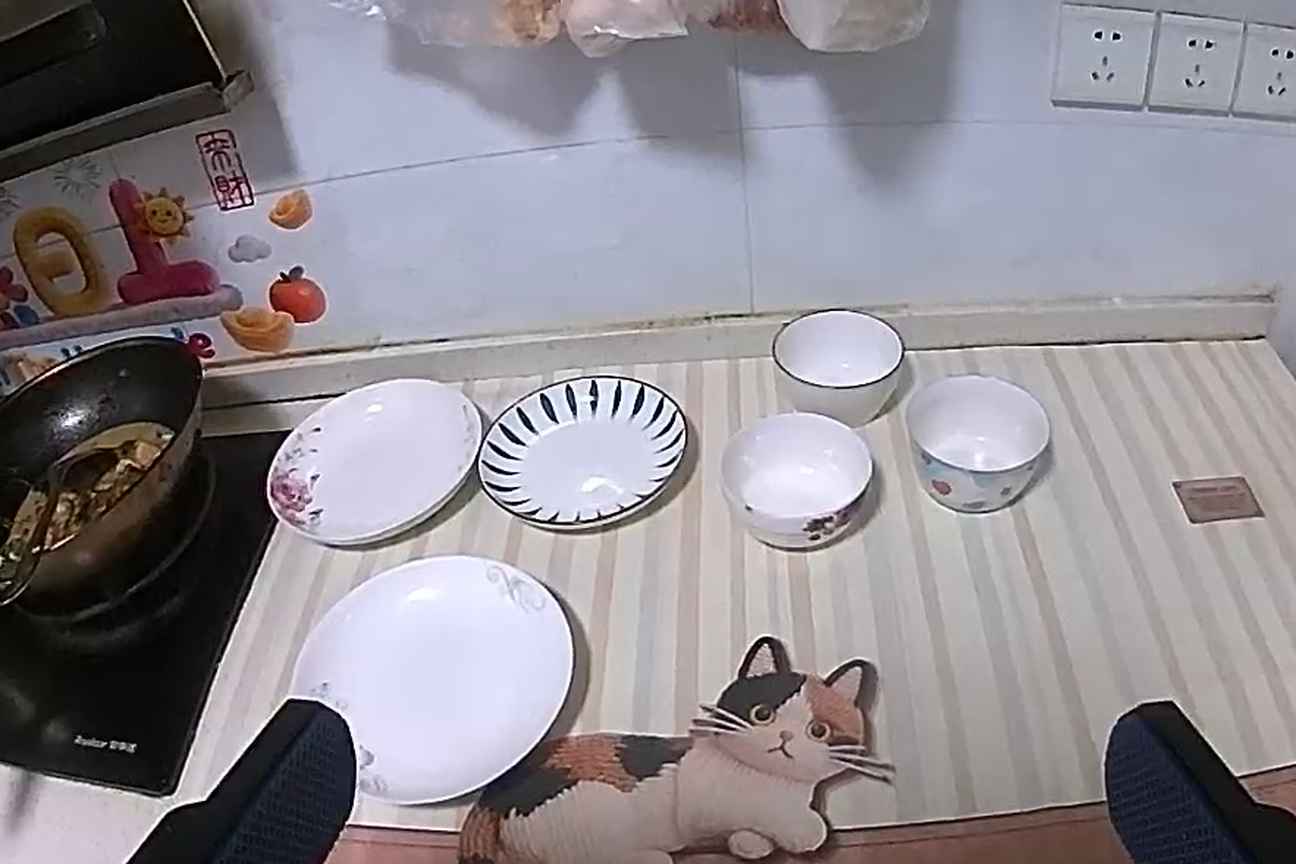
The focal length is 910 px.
Is the white bowl at x=796, y=474 too big across to fit between gripper fingers set to 6.4 inches?
[a] Yes [b] No
Answer: b
Someone wants to drag the large white plate at x=372, y=461 to the small brown plaque at x=1213, y=500. Do they drag it right or left in the picture?
[a] left [b] right
Answer: b
Work out the camera-relative left/right, up/down and forward/back move that takes the white bowl at x=796, y=474 to the spot where the small brown plaque at x=1213, y=500 is.
[a] 14 inches to the left; 1 inch down; 1 inch back [b] 14 inches to the right; 1 inch up; 1 inch back [c] 14 inches to the right; 1 inch down; 1 inch back [d] 14 inches to the left; 1 inch up; 1 inch back
Answer: c
